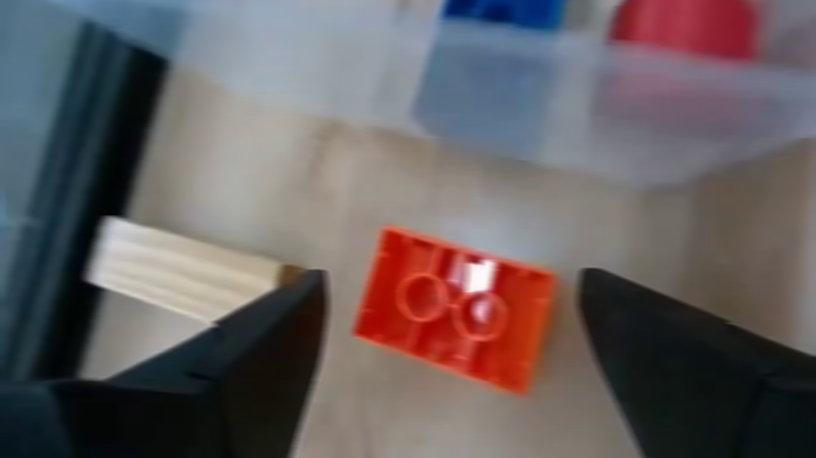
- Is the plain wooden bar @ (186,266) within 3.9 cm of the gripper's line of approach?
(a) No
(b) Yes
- (a)
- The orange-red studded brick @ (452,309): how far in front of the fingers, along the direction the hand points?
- 1.0 cm.
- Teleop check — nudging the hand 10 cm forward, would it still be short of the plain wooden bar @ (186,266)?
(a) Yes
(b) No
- (b)
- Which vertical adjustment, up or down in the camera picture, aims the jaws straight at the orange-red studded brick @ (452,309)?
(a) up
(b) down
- (b)
